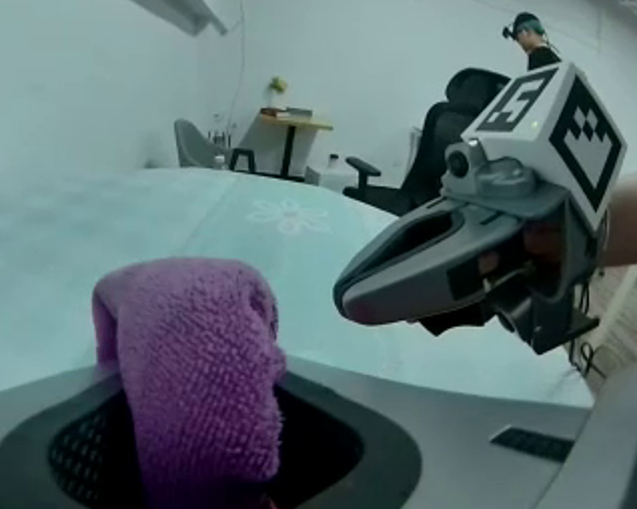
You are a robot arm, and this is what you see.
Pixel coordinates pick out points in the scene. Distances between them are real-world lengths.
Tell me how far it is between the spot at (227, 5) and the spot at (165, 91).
The vector from the spot at (227, 5) to the spot at (165, 91) has a length of 144.4 cm.

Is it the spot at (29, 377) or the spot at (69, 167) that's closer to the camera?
Of the spot at (29, 377) and the spot at (69, 167), nearest the camera position is the spot at (29, 377).

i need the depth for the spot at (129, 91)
From the look of it, the spot at (129, 91) is 94.5 cm from the camera.

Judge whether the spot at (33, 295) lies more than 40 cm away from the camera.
No

